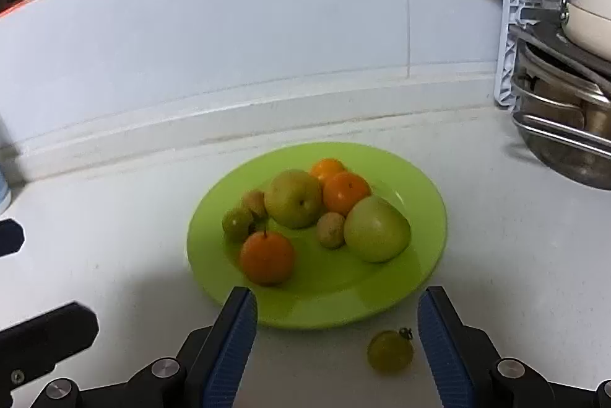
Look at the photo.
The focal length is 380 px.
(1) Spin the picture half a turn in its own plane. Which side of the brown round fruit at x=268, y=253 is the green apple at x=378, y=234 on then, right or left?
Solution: Left.
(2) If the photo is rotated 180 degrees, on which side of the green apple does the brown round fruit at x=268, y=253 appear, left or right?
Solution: Right.
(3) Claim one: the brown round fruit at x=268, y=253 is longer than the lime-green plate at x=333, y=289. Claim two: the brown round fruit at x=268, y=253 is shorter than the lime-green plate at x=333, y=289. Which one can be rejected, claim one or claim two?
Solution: Claim one.
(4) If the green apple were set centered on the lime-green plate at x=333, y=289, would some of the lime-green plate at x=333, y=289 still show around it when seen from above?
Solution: Yes.
